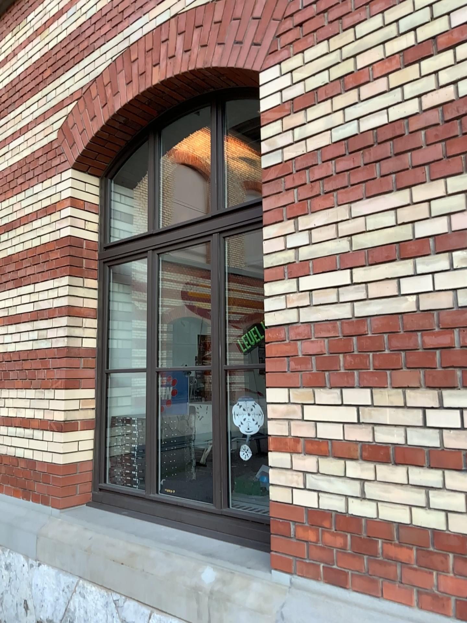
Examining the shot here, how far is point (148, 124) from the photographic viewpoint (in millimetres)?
3414

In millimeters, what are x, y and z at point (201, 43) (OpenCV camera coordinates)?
(-172, -1466, 2898)

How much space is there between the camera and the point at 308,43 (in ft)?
7.82

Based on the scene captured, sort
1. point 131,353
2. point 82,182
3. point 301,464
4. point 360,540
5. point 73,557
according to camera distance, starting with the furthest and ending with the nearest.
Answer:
point 131,353
point 82,182
point 73,557
point 301,464
point 360,540

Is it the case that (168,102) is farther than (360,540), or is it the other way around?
(168,102)

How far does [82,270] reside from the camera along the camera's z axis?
3.66 m

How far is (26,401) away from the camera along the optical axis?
3738 millimetres

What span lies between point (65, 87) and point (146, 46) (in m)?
0.92

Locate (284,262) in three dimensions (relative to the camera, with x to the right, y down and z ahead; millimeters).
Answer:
(238, -192, 2361)

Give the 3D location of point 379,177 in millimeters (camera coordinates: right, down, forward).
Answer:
(595, -514, 2088)

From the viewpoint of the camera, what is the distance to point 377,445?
198cm

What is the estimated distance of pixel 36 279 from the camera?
3887mm

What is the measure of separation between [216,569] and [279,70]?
2.38 meters

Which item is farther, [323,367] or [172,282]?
[172,282]

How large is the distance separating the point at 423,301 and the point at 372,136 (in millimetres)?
729

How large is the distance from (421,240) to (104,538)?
2.35 metres

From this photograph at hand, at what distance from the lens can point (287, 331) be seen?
2.32 meters

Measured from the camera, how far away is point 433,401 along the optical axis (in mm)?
1860

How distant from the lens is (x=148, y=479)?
3375 mm

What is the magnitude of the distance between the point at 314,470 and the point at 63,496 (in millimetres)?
2066

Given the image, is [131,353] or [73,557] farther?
[131,353]

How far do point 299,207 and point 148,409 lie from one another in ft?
5.82

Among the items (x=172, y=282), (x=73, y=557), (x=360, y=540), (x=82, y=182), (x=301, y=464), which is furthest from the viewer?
(x=172, y=282)
